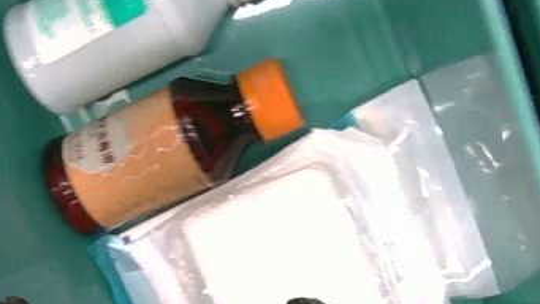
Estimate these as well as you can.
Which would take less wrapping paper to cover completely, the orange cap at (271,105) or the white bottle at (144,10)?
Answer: The orange cap.
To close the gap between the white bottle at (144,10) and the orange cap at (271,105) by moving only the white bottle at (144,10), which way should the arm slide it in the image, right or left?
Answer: Right.
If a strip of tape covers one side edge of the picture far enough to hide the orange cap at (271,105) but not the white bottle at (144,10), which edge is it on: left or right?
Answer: Right.
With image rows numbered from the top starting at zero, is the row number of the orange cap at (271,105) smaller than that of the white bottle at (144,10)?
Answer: No.
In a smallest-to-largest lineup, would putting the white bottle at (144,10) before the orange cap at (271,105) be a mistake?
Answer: Yes.
